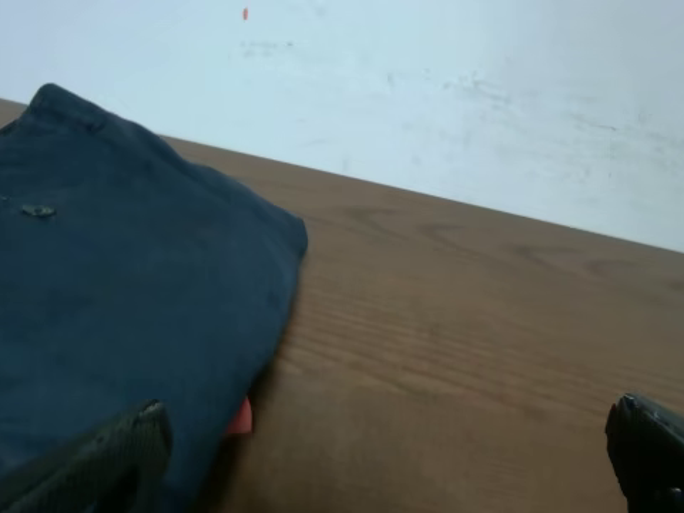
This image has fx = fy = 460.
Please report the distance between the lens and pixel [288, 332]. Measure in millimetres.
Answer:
~352 mm
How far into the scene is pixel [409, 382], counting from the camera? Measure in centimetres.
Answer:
~32.8 cm
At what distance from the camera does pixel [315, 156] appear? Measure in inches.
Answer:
~23.9 in
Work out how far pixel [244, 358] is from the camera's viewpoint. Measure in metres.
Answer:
~0.252 m
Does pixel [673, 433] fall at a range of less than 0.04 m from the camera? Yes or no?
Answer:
no
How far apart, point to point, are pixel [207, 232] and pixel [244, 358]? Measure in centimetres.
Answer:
~9.6 cm
